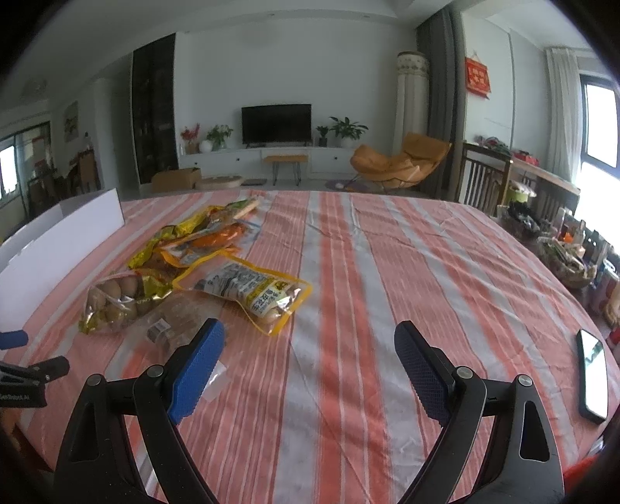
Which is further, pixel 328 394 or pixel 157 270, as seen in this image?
pixel 157 270

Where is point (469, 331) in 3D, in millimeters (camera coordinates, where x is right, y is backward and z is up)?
(179, -209, -81)

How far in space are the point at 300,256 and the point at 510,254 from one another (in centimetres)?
41.4

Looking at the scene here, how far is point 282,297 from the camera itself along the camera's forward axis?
0.248 metres

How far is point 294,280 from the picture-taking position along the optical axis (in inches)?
11.05

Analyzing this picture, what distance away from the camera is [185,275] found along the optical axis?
277mm

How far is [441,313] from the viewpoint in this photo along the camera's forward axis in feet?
0.777

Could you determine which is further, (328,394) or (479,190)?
(479,190)

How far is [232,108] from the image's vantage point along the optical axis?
2.591m

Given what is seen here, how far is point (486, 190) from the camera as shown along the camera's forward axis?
1650 mm

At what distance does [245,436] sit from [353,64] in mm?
3318

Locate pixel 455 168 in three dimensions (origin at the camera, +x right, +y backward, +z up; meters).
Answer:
(1.540, -2.006, 0.925)

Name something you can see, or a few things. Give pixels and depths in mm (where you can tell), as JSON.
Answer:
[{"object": "dark phone", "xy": [591, 374]}, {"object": "yellow-bordered pouch", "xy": [252, 290], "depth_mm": 248}]

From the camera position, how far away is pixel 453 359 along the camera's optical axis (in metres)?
0.182

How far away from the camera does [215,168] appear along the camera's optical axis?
2.837 m

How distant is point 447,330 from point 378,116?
3.040 metres

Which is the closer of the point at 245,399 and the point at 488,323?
the point at 245,399

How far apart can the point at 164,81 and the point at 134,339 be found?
3735 millimetres
